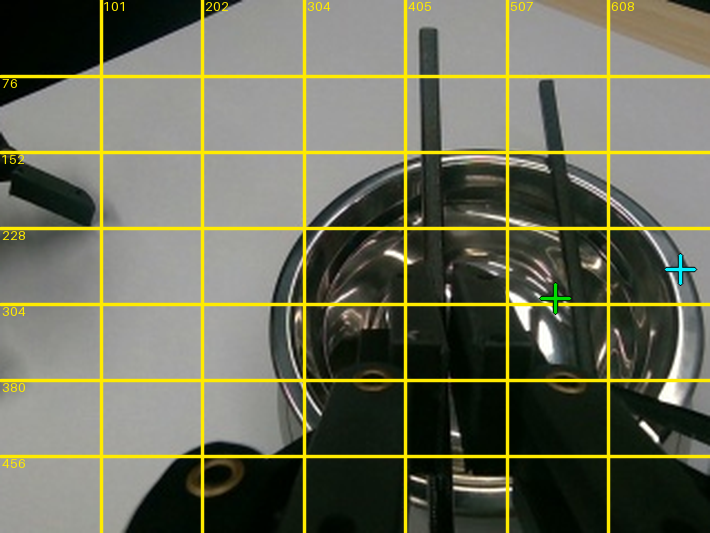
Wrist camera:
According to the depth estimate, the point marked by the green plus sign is 0.189 m from the camera.
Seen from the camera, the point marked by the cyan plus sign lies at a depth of 0.147 m.
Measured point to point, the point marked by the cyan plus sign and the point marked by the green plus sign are 0.050 m apart.
